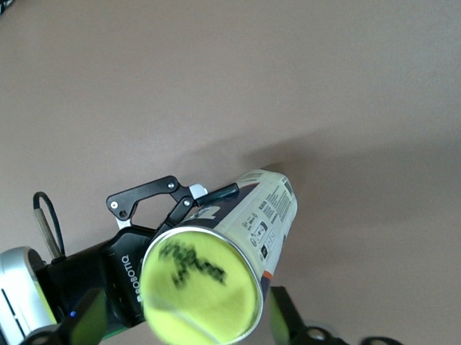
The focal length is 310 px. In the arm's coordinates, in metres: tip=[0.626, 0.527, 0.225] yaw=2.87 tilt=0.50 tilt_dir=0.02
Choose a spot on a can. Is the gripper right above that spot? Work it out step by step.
Can: pixel (251, 219)
Where the gripper would land: (187, 295)
Offset right in the image ≈ 0.023 m
Offset up in the image ≈ 0.036 m
Image right, in the arm's axes = (cos(yaw), sin(yaw)) = (cos(2.87), sin(2.87)) = (-0.963, 0.268)
Image up, in the arm's axes = (-sin(yaw), cos(yaw)) = (-0.268, -0.963)
Move = offset right × image right + offset up × image up = 0.023 × (-0.963, 0.268) + 0.036 × (-0.268, -0.963) = (-0.032, -0.029) m
Target = tip + move = (0.626, 0.527) + (-0.032, -0.029) = (0.594, 0.498) m
Length of the move = √((-0.032)² + (-0.029)²) = 0.043 m
Lined up (within 0.02 m)? 0.043 ≥ 0.02, so no
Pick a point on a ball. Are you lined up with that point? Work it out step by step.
Ball: pixel (200, 297)
Where the gripper would land: (187, 295)
Offset right in the image ≈ 0.014 m
Offset up in the image ≈ 0.011 m
Image right, in the arm's axes = (cos(yaw), sin(yaw)) = (cos(2.87), sin(2.87)) = (-0.963, 0.268)
Image up, in the arm's axes = (-sin(yaw), cos(yaw)) = (-0.268, -0.963)
Move = offset right × image right + offset up × image up = 0.014 × (-0.963, 0.268) + 0.011 × (-0.268, -0.963) = (-0.016, -0.007) m
Target = tip + move = (0.626, 0.527) + (-0.016, -0.007) = (0.610, 0.520) m
Length of the move = √((-0.016)² + (-0.007)²) = 0.017 m
Lined up (within 0.02 m)? 0.017 < 0.02, so yes
